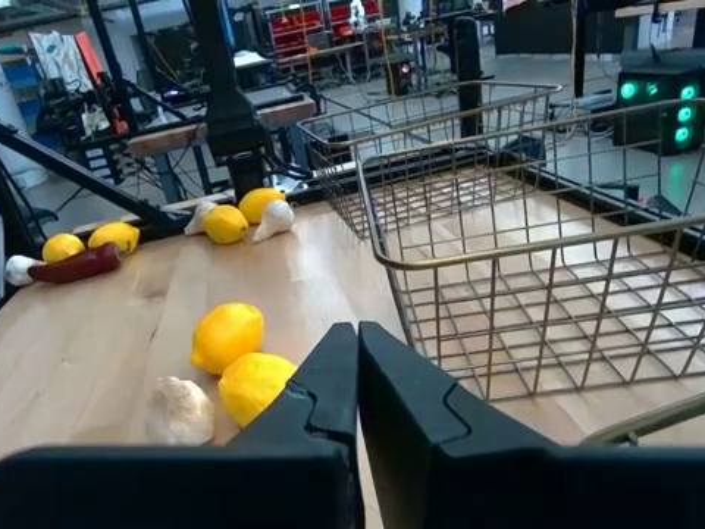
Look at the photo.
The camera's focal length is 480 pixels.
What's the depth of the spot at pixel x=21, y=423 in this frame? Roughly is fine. 35 cm
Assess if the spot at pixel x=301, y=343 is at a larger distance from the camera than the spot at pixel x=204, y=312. No
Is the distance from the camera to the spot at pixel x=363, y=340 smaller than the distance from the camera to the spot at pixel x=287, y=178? Yes
